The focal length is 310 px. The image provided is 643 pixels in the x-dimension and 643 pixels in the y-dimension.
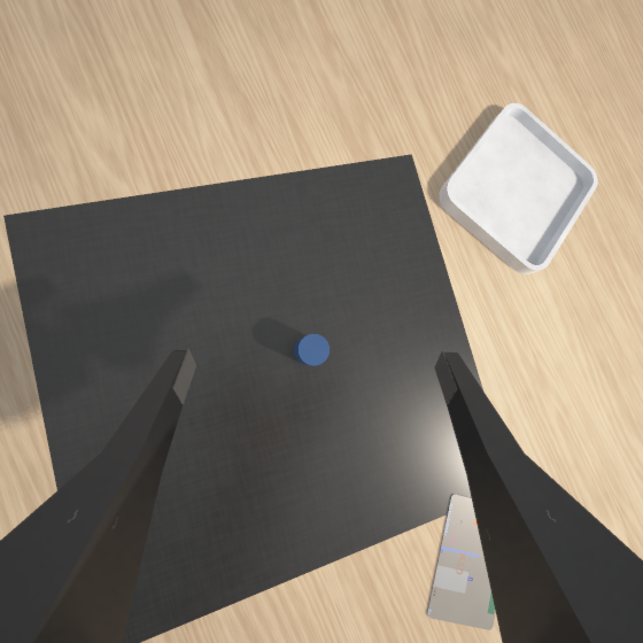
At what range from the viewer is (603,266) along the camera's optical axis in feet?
0.951

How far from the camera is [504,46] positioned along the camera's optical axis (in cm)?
30.2

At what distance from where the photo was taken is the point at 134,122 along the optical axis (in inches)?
9.09

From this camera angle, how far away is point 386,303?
248 mm

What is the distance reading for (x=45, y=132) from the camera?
0.219m

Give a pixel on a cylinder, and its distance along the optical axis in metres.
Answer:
[311,349], 0.202 metres

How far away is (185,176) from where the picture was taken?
233 millimetres

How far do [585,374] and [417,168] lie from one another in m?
0.233

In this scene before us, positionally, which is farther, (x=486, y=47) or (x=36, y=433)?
(x=486, y=47)

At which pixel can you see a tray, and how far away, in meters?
(519, 190), 0.280 meters

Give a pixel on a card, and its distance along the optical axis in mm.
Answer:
(462,572), 231 mm

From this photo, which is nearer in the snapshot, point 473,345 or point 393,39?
point 473,345

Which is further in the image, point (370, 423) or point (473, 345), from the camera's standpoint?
point (473, 345)

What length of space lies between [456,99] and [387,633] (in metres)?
0.435

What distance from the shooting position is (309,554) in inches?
8.47

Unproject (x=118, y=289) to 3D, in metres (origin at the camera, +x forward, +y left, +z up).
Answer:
(0.215, 0.140, 0.022)

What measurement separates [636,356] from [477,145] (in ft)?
0.790

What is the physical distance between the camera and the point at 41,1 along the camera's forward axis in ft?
0.754

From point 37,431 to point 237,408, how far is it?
4.84 inches

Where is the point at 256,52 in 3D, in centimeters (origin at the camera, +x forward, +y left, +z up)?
(25.5, 5.3, 22.1)
